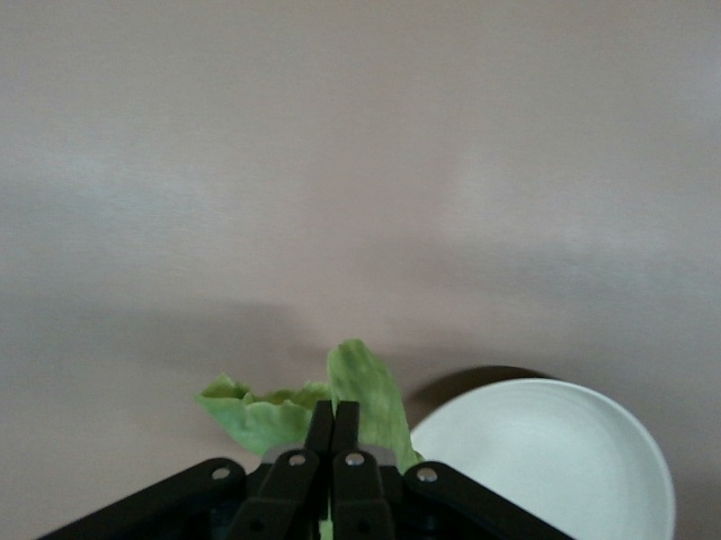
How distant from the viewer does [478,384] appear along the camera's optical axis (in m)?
0.300

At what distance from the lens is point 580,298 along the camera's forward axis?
11.64 inches

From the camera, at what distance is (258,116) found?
278mm

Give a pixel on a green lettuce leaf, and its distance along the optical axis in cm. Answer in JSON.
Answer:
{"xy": [365, 388], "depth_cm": 17.1}

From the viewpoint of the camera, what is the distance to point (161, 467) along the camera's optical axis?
0.300 meters

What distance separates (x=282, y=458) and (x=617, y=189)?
0.912ft

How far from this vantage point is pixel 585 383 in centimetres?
30.2

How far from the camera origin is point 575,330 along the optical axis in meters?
0.298

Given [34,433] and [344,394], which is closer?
[344,394]

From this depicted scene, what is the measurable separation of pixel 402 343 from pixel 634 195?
0.606ft

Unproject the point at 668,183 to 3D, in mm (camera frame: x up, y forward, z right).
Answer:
(61, 290, 204)

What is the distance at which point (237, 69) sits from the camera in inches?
10.84

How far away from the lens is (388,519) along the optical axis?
8.9cm

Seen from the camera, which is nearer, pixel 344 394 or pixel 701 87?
pixel 344 394

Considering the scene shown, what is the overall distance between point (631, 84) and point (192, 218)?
300 mm

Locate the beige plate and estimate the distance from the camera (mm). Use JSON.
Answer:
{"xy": [552, 461], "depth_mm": 297}

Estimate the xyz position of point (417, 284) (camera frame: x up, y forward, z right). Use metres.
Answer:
(-0.006, 0.292, 0.036)

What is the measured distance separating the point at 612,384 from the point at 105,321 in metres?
0.349
